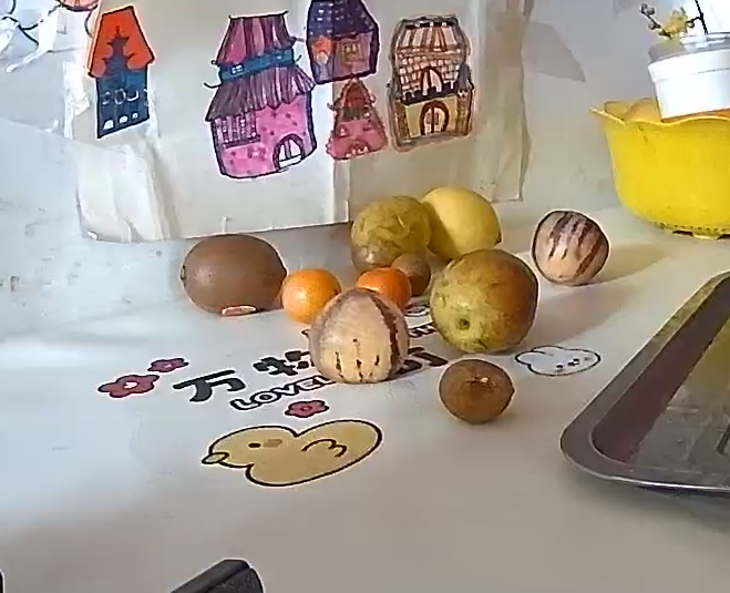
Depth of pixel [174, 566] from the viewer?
~9.8 inches
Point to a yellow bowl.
[715, 165]
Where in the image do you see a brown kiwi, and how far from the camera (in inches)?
[232, 273], 19.5 inches
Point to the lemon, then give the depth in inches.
[460, 218], 22.9 inches
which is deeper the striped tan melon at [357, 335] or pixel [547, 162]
pixel [547, 162]
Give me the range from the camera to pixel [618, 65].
~28.3 inches
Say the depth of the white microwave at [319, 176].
no white microwave visible
